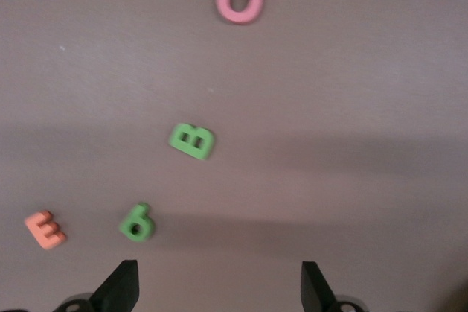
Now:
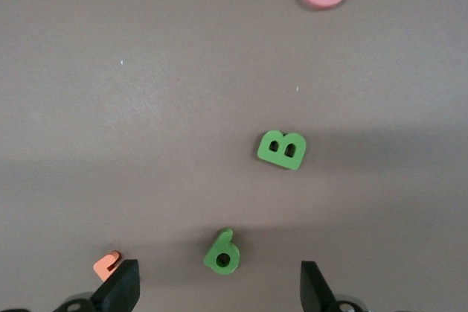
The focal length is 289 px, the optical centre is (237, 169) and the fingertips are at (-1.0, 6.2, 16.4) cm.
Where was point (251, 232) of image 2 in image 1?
[162, 209]
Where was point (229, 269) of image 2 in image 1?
[141, 238]
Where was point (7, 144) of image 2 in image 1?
out of view
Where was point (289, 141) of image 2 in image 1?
[198, 135]
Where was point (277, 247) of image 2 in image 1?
[185, 225]
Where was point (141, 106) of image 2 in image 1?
[77, 89]
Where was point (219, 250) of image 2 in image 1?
[133, 220]
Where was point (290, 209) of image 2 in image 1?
[197, 193]
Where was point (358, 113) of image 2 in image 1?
[262, 118]
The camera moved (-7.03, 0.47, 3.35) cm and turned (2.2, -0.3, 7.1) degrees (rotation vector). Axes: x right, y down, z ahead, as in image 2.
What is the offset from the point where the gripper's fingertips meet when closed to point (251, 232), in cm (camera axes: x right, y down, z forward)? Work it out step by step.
Same point in image 1: (162, 209)
Lens distortion: small
Without the rotation = (162, 209) rotated by (-2.2, 0.3, -7.1) degrees = (169, 229)
Disparity in x = 169 − 251 = -82 px
Pixels from centre = 169 − 237 = -68 px
Depth = (focal length × move right − pixels from centre × move ahead) / disparity = (289 × (-7.03) − (-68) × 3.35) / (-82) = (-2031.67 − (-227.8)) / (-82) = -1803.87 / (-82) = 22.0 cm
Right of the camera = (x − centre x) × depth / focal length = (251 − 237) × 22.0 / 289 = 1.1 cm
Down from the camera = (y − centre y) × depth / focal length = (232 − 169) × 22.0 / 289 = 4.8 cm
From the fingertips = (right, down, depth) − fingertips = (1.1, 4.8, 22.0) − (-1.0, 6.2, 16.4) = (2.1, -1.4, 5.6) cm
Between the fingers? no
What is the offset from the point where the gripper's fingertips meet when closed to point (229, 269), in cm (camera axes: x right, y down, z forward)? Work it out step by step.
Same point in image 1: (141, 238)
Lens distortion: small
Without the rotation = (141, 238) rotated by (-2.2, 0.3, -7.1) degrees = (152, 261)
Disparity in x = 152 − 229 = -77 px
Pixels from centre = 152 − 237 = -85 px
Depth = (focal length × move right − pixels from centre × move ahead) / disparity = (289 × (-7.03) − (-85) × 3.35) / (-77) = (-2031.67 − (-284.75)) / (-77) = -1746.92 / (-77) = 22.7 cm
Right of the camera = (x − centre x) × depth / focal length = (229 − 237) × 22.7 / 289 = -0.6 cm
Down from the camera = (y − centre y) × depth / focal length = (269 − 169) × 22.7 / 289 = 7.9 cm
From the fingertips = (right, down, depth) − fingertips = (-0.6, 7.9, 22.7) − (-1.0, 6.2, 16.4) = (0.4, 1.7, 6.3) cm
Between the fingers? no
